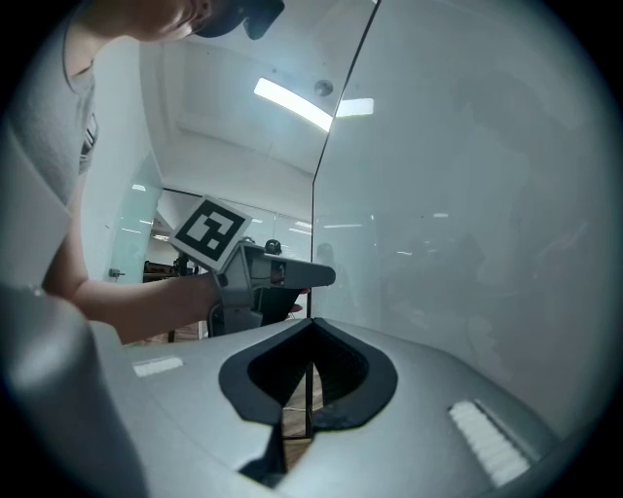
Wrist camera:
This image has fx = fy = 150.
(1) Report the depth value at the spot at (251, 167). Use m. Return JSON.
Solution: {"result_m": 2.45}
(2) Tell me which of the spot at (365, 295) and the spot at (403, 257) is more distant from the lens. Return JSON.
Solution: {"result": "spot at (365, 295)"}
(3) For the log: distance between the spot at (257, 124) and the spot at (225, 142), in m? Return JSON.
Solution: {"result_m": 0.78}
(4) Compute the depth of the spot at (225, 142) in camera coordinates. Use m. Return JSON.
Solution: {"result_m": 2.14}
(5) Of the two, the spot at (257, 124) and the spot at (241, 144), which is closest to the camera? Return JSON.
Solution: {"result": "spot at (257, 124)"}
(6) What's the depth to the spot at (229, 225), in m? Return JSON.
Solution: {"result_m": 0.12}
(7) If I drew a straight line from the spot at (241, 144) to the spot at (403, 257), how long would it be, in m? Return JSON.
Solution: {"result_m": 3.13}
